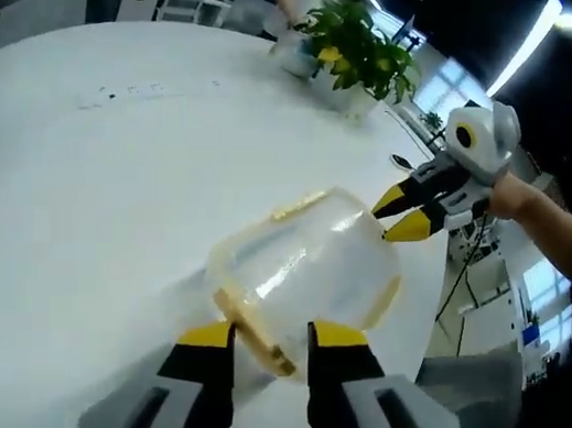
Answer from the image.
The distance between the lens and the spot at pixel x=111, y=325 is 4.7 in.
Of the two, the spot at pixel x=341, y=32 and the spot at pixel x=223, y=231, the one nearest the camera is the spot at pixel x=223, y=231.
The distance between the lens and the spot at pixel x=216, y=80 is 15.8 in.
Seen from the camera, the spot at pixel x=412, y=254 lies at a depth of 15.5 in.
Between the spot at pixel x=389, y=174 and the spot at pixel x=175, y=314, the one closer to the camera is the spot at pixel x=175, y=314.
